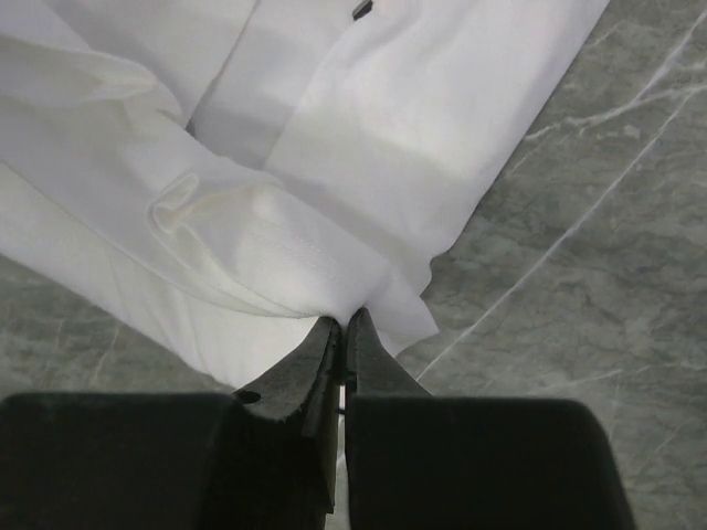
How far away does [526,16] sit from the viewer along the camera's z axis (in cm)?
20.2

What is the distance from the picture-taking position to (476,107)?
214mm

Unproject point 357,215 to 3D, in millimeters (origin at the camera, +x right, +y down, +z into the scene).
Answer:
(-3, -25, 230)

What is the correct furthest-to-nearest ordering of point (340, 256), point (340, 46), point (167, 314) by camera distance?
point (167, 314), point (340, 46), point (340, 256)

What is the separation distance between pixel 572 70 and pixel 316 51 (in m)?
0.124

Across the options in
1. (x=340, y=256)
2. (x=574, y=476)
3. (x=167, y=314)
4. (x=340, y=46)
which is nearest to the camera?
(x=574, y=476)

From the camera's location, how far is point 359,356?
0.097 m

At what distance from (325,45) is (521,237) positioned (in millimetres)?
140

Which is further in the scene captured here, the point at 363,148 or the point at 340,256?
the point at 363,148

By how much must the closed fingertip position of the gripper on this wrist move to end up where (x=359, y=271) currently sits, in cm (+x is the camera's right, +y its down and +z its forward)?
(0.4, -1.5, 1.7)

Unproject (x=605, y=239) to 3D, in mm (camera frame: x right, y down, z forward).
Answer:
(130, -13, 230)

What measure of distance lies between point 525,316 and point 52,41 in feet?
0.805

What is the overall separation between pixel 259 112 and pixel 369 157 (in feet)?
0.197

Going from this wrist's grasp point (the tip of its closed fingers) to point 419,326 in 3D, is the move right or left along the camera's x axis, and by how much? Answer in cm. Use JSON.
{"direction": "right", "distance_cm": 3.0}

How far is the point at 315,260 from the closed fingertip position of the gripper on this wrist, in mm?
28

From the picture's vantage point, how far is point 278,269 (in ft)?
0.546

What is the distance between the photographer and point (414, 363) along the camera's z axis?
0.254m

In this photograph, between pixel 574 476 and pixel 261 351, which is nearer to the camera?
pixel 574 476

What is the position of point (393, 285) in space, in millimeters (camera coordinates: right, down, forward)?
(12, 9, 172)

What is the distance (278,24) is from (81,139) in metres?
0.104

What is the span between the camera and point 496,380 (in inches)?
10.02

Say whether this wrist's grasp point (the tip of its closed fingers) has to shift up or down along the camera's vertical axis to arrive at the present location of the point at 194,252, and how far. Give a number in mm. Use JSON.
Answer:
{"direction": "up", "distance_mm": 23}

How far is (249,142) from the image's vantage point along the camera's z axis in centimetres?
22.2

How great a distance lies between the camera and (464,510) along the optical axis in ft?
0.094

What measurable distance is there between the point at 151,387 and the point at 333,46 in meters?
0.221

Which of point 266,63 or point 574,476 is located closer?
point 574,476

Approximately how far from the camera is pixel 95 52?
0.496 feet
